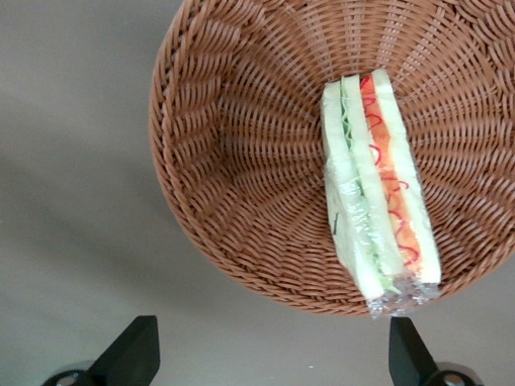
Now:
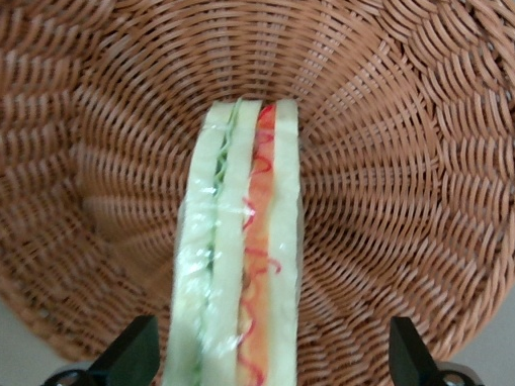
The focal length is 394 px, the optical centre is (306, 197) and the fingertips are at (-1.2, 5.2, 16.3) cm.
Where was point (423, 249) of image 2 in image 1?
[495, 157]
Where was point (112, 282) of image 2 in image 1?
[266, 234]
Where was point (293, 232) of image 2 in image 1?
[410, 160]
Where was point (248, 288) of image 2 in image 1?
[390, 202]
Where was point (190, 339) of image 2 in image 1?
[364, 238]
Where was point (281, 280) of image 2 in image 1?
[411, 192]
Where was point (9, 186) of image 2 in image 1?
[195, 177]
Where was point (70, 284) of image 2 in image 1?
[242, 239]
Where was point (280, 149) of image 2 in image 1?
[384, 106]
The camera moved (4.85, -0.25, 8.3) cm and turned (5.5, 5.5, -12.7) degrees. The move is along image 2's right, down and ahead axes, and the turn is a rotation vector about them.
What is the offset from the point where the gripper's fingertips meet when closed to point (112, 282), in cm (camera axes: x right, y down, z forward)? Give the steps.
In image 1: (266, 234)
Lens distortion: small
With the camera's turn undone = (266, 234) rotated by (-5.5, -5.5, 12.7) degrees = (215, 259)
Shift in x = 215 - 112 = 103 px
Pixels from centre = 215 - 306 = -91 px
Depth = (focal length * move right - pixels from centre * move ahead) / shift = (394 * 4.85 - (-91) * 8.3) / 103 = (1910.9 - (-755.3)) / 103 = 2666.2 / 103 = 25.9 cm
Right of the camera = (x - centre x) * depth / focal length = (112 - 306) * 25.9 / 394 = -12.8 cm
Down from the camera = (y - centre y) * depth / focal length = (282 - 197) * 25.9 / 394 = 5.6 cm
Offset = (right, down, depth) - fingertips = (-12.8, 5.6, 25.9) - (-1.2, 5.2, 16.3) = (-11.6, 0.4, 9.6) cm
Between the fingers? no
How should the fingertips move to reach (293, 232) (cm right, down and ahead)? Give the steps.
In image 1: (410, 160)
Lens distortion: small
With the camera's turn undone = (410, 160) rotated by (-5.5, -5.5, 12.7) degrees = (372, 217)
Shift in x = 372 - 293 = 79 px
Pixels from centre = 372 - 306 = 66 px
Depth = (focal length * move right - pixels from centre * move ahead) / shift = (394 * 4.85 - 66 * 8.3) / 79 = (1910.9 - 547.8) / 79 = 1363.1 / 79 = 17.3 cm
Right of the camera = (x - centre x) * depth / focal length = (293 - 306) * 17.3 / 394 = -0.6 cm
Down from the camera = (y - centre y) * depth / focal length = (232 - 197) * 17.3 / 394 = 1.5 cm
Offset = (right, down, depth) - fingertips = (-0.6, 1.5, 17.3) - (-1.2, 5.2, 16.3) = (0.6, -3.7, 1.0) cm
Between the fingers? no
